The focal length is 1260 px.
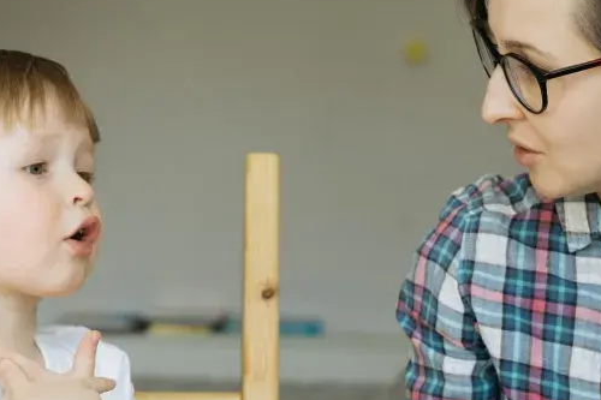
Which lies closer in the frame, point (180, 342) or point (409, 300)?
point (409, 300)

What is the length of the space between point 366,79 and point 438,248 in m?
3.09

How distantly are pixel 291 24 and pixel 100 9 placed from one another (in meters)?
0.63

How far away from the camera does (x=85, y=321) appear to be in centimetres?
398

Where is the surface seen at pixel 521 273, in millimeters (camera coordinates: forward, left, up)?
(1078, -190, -63)

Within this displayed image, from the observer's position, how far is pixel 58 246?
3.01 ft

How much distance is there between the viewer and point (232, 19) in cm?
419

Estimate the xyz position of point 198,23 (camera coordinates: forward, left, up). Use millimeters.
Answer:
(4197, 332, 579)

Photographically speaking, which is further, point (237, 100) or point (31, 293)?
point (237, 100)

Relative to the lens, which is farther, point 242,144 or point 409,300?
point 242,144

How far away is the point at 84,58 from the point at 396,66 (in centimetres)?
102

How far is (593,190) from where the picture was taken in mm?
1028

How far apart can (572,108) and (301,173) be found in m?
3.17

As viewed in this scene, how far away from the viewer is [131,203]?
4201 mm

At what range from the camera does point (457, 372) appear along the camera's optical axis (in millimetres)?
1086

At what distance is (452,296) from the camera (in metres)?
1.09

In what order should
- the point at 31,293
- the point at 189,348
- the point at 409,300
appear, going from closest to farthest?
the point at 31,293
the point at 409,300
the point at 189,348

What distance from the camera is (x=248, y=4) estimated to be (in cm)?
418

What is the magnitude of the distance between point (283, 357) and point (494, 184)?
2.52 meters

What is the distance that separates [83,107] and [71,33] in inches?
131

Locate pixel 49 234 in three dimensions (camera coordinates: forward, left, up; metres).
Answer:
(0.91, 0.18, -0.03)

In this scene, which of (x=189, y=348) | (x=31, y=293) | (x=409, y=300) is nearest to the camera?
(x=31, y=293)

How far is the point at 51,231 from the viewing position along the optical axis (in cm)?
91
